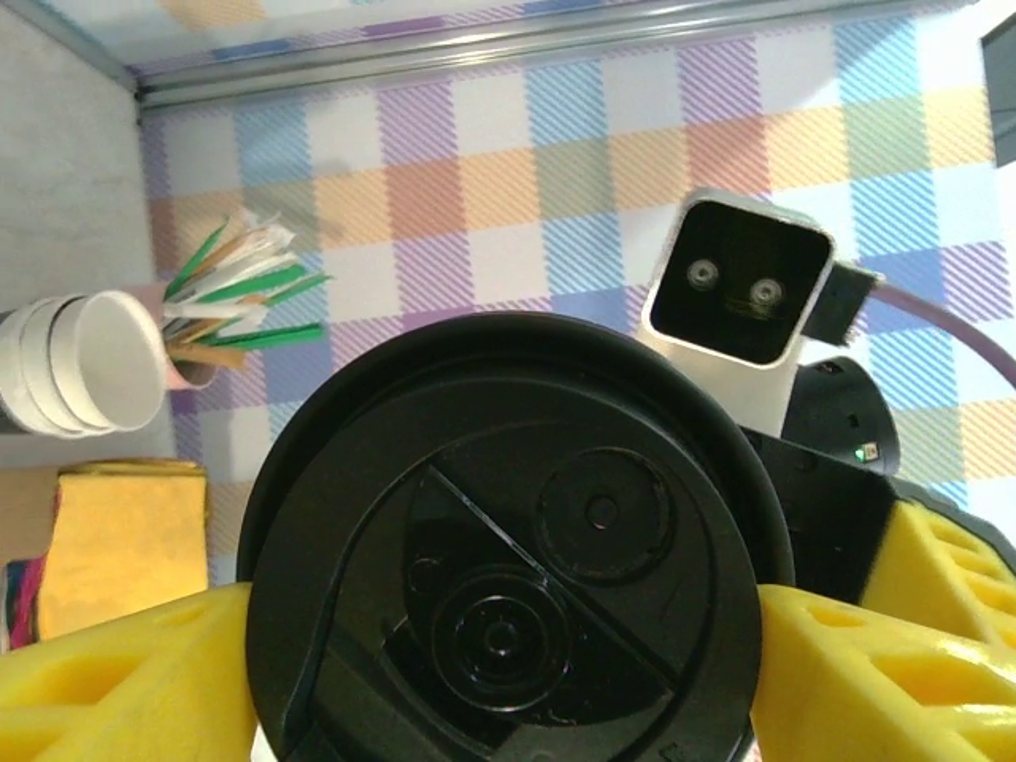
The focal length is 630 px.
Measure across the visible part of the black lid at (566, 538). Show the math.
Actual span ≈ 8.3 cm
Endpoints: (242, 538), (786, 538)
Span in pixels = 786 − 242 = 544 px
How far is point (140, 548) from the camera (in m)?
0.512
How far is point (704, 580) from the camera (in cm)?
8.4
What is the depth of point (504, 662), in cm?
8.4
